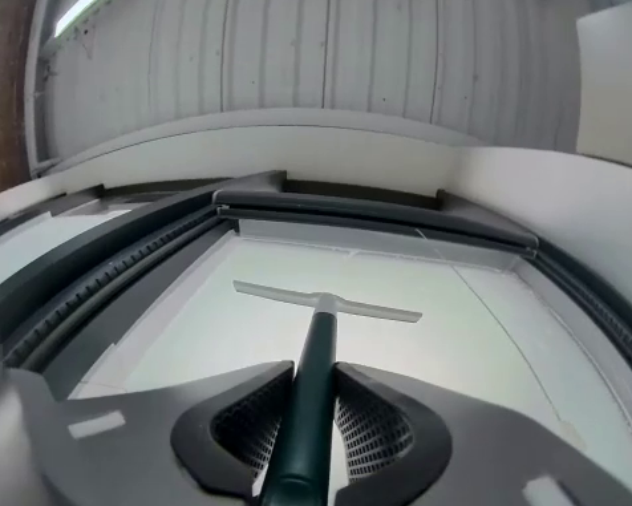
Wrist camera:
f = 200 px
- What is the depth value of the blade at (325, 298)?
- 170 millimetres.
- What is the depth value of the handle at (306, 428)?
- 68 millimetres.
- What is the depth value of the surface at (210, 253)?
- 366 millimetres.
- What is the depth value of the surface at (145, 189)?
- 1146 millimetres.
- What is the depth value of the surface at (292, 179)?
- 1075 millimetres.
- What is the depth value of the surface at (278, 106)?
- 1165 millimetres.
